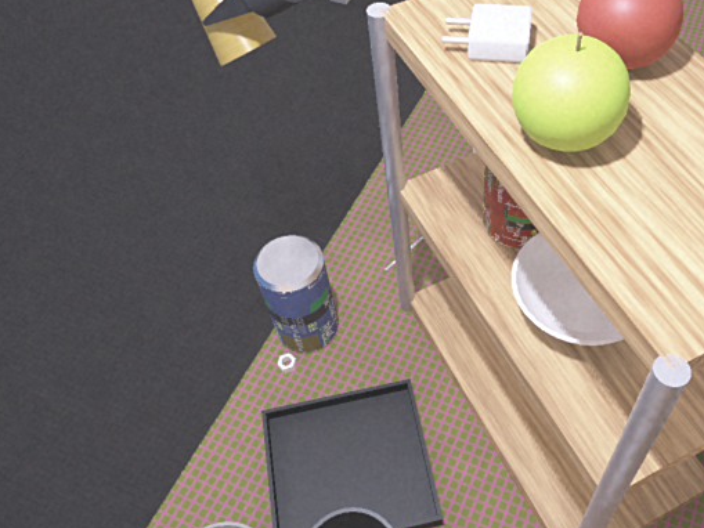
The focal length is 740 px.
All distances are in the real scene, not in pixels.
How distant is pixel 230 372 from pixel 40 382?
0.467m

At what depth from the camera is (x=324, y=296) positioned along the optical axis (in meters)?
0.719

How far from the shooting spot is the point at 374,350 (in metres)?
0.769

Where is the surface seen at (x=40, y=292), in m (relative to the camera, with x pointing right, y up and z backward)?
(-0.826, -0.074, -2.045)

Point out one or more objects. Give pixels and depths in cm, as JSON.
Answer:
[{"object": "tray", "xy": [347, 463], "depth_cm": 69.9}, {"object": "can", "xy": [298, 292], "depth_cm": 68.4}, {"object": "cup", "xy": [227, 31], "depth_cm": 75.6}, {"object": "charger", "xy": [495, 32], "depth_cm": 43.8}]

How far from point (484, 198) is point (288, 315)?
24.1cm

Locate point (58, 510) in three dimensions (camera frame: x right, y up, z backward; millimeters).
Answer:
(-638, -540, -1684)

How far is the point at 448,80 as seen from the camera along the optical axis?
0.445 m

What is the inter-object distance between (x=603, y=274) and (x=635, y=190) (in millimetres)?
59

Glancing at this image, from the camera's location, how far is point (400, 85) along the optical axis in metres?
2.377

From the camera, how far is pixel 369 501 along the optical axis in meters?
0.676

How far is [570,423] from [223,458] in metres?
0.362

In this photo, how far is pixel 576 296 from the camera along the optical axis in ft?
1.795

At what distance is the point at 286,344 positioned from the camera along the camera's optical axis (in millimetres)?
774

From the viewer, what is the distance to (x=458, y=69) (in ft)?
1.478
